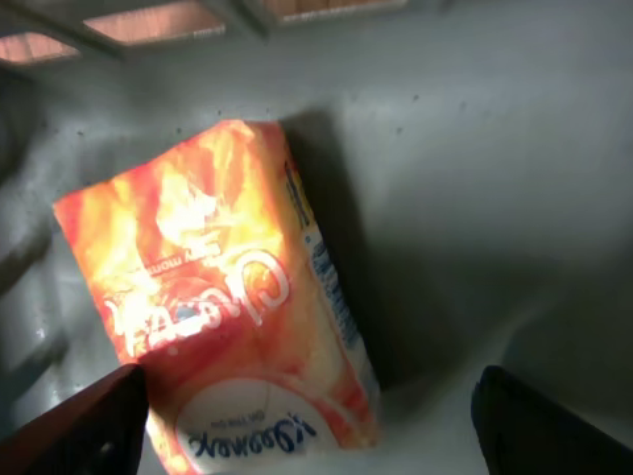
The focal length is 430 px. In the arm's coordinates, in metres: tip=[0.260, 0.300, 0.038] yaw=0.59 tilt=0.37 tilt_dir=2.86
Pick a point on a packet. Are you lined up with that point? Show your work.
Packet: at (194, 236)
Where the gripper would land: (303, 390)
Error right in the image ≈ -0.021 m
Error up in the image ≈ 0.036 m
Image right, in the arm's axes = (cos(yaw), sin(yaw)) = (cos(0.59), sin(0.59)) = (0.831, 0.556)
Image up, in the arm's axes = (-sin(yaw), cos(yaw)) = (-0.556, 0.831)
Move = error right × image right + error up × image up = -0.021 × (0.831, 0.556) + 0.036 × (-0.556, 0.831) = (-0.037, 0.018) m
Goal = tip + move = (0.260, 0.300) + (-0.037, 0.018) = (0.223, 0.318) m
Distance to move = √((-0.037)² + 0.018²) = 0.041 m
Lined up (within 0.02 m)? 0.041 ≥ 0.02, so no
